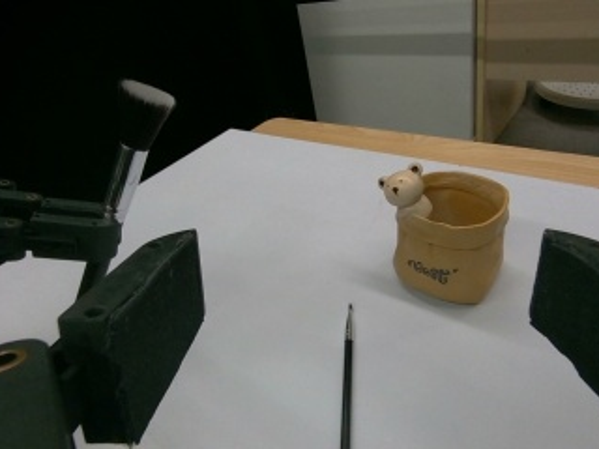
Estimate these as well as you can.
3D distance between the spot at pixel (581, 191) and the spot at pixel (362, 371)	27.6 cm
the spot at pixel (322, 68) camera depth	177.5 cm
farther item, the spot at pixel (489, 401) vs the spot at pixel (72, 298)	the spot at pixel (72, 298)
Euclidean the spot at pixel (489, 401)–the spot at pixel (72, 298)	38.7 cm
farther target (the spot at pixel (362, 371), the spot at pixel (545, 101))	the spot at pixel (545, 101)
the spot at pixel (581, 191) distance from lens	36.6 cm
